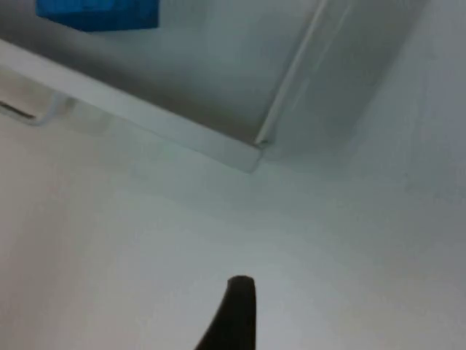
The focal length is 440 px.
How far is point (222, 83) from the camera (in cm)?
27.6
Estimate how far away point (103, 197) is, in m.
0.285
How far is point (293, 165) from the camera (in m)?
0.271
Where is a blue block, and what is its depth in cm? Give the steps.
Position in the image: (98, 13)
Edge pixels: (38, 16), (159, 16)
Apparent size = 159 - 38 = 121 px
True size: about 6.8 cm
Distance from the camera = focal length * true size / apparent size = 440 * 6.8 / 121 = 24.7 cm
